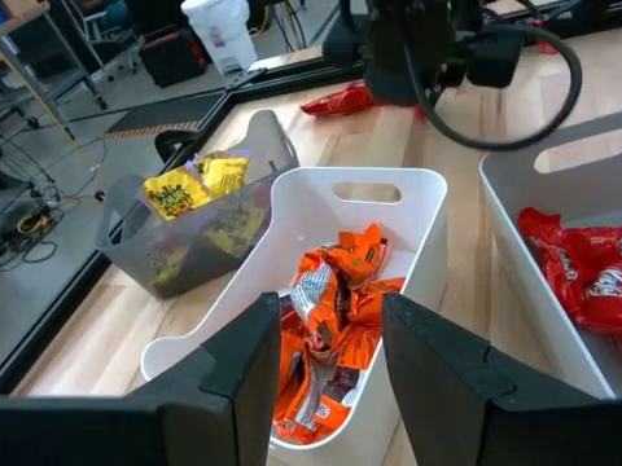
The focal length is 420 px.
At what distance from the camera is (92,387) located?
34.8cm

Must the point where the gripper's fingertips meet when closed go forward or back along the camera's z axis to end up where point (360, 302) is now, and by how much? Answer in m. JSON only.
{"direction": "forward", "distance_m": 0.166}

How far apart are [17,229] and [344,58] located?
3050 mm

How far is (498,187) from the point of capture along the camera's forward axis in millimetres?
287

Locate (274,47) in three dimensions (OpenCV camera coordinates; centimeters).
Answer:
(-32.2, -159.9, 360.3)

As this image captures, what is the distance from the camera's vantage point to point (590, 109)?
1.323 feet

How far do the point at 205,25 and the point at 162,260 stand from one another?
11.642 feet

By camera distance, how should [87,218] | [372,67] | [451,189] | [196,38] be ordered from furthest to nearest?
[196,38] → [87,218] → [451,189] → [372,67]

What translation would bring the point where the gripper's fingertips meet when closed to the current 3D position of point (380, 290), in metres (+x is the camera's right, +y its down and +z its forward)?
(0.041, 0.019, 0.177)

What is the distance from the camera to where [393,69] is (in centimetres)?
32.7

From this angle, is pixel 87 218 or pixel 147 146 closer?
pixel 87 218

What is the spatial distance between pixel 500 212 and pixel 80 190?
3.228 meters

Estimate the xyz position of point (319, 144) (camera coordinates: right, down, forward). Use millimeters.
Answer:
(10, -109, 521)

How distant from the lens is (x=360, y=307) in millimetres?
274

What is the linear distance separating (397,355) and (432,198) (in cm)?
21.2

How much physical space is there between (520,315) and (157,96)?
13.583 feet

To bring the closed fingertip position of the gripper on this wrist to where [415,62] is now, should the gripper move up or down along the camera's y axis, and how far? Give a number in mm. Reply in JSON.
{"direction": "up", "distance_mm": 145}

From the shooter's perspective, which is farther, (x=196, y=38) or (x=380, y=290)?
(x=196, y=38)

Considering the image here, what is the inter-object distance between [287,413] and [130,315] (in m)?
0.224

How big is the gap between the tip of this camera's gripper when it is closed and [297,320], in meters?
0.174

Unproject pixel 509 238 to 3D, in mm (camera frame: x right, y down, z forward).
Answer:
(109, 3, 234)

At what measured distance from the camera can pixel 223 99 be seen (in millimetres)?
700

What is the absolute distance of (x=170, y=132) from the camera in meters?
0.622

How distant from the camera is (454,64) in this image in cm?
38.1

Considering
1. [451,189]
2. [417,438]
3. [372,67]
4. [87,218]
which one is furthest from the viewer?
[87,218]

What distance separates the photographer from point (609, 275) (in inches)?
9.48
